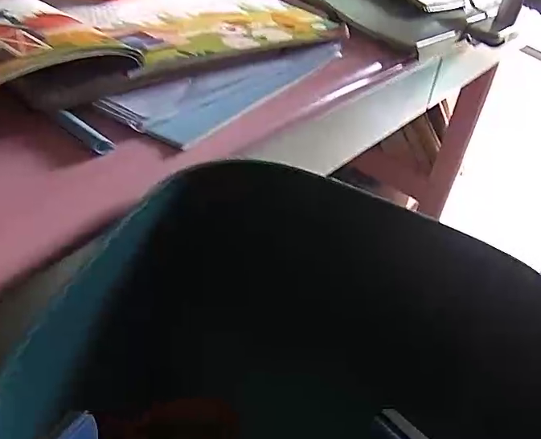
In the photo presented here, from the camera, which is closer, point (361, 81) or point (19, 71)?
point (19, 71)

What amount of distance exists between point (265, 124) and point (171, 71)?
2.52 inches

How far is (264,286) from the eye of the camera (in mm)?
339

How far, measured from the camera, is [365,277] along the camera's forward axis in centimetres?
32.6

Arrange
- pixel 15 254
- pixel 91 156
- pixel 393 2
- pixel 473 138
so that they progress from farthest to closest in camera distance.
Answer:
pixel 473 138, pixel 393 2, pixel 91 156, pixel 15 254

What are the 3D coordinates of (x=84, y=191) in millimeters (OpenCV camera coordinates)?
(-85, -14, 268)

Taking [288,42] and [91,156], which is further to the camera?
[288,42]

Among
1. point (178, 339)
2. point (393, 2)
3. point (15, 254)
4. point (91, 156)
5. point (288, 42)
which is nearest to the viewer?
point (15, 254)

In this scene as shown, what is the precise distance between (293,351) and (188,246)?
0.333ft

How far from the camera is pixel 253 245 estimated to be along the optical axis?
32.4 centimetres

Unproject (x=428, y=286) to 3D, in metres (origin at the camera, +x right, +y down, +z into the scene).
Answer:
(0.085, 0.035, 0.316)

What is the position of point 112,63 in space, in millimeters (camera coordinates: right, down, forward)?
(-85, -87, 315)

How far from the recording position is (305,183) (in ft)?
1.013

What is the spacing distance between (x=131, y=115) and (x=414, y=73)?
0.992ft

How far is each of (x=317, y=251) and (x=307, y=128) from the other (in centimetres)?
11.6

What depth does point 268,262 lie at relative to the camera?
33.0cm

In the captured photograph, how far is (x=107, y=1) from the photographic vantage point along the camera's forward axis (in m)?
0.410

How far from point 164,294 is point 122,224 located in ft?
0.242

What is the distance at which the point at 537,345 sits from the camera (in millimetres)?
284

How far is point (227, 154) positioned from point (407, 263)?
113 millimetres

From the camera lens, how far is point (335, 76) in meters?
0.426

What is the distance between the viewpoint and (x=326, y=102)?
40.8 centimetres

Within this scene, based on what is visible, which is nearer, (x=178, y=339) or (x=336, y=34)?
(x=178, y=339)
